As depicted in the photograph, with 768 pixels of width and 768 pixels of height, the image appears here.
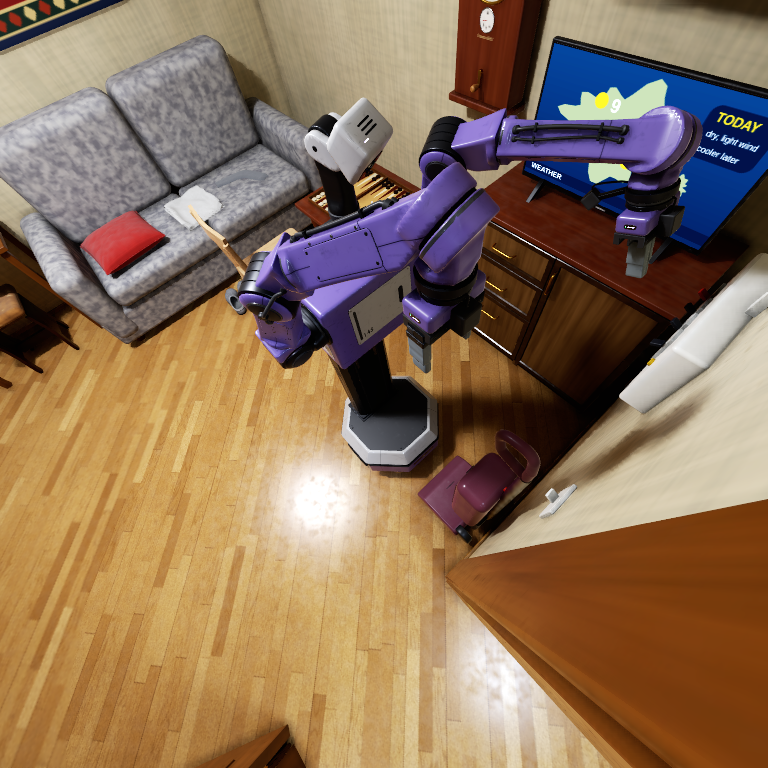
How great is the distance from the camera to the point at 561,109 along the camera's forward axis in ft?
3.980

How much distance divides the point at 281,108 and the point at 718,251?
3.226 m

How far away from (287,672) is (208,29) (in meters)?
3.799

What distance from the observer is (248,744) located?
55.62 inches

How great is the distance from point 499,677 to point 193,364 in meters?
2.420

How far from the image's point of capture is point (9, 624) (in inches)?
69.56

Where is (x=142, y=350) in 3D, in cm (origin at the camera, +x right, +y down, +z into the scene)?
(-172.3, -23.9, 250.0)

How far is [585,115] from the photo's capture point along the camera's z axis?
1170mm

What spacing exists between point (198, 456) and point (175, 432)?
9.77 inches

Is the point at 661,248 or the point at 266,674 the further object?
the point at 266,674

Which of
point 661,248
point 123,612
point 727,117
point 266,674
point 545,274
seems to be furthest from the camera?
point 123,612

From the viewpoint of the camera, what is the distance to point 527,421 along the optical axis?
76.13 inches

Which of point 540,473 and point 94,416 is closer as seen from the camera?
point 540,473

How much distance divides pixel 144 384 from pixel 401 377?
5.826ft

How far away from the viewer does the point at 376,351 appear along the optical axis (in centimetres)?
142.0

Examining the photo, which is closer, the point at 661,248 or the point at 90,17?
the point at 661,248

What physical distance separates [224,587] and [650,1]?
2.758 metres

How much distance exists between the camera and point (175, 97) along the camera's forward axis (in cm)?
220.5

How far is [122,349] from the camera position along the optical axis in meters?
2.526

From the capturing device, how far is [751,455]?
23.3 centimetres

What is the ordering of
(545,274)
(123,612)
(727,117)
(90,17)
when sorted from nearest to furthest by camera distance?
(727,117) < (545,274) < (123,612) < (90,17)

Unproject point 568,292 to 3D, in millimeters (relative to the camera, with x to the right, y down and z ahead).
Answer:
(753, -374, 1430)

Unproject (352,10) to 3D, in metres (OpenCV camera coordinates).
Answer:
(-0.169, -2.001, 1.876)
